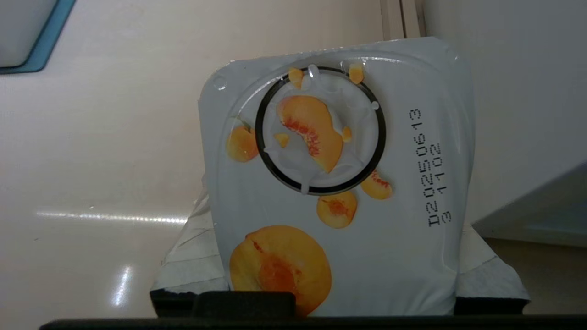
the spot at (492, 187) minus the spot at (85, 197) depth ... -10.9 centimetres
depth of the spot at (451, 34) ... 26.8 centimetres
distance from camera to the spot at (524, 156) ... 15.7 centimetres
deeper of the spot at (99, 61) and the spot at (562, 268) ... the spot at (99, 61)
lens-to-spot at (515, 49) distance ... 17.2 centimetres
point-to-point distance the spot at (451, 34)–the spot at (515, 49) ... 11.0 centimetres
